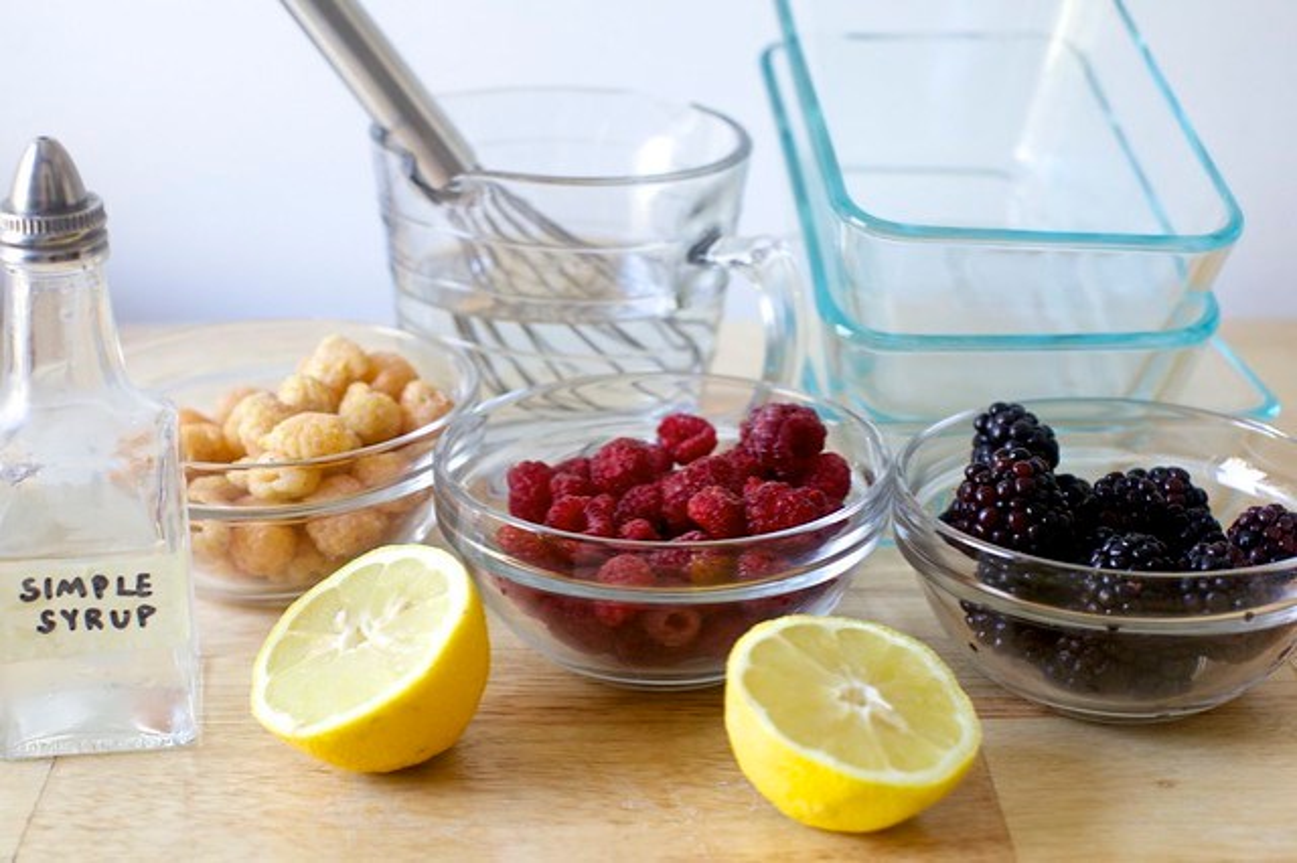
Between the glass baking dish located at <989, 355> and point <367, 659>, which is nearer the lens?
point <367, 659>
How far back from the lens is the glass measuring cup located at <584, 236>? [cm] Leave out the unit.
85.9
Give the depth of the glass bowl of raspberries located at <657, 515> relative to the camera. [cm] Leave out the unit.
73.7
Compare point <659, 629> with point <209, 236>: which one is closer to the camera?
point <659, 629>
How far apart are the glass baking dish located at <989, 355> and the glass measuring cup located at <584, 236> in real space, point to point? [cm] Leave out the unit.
13.8
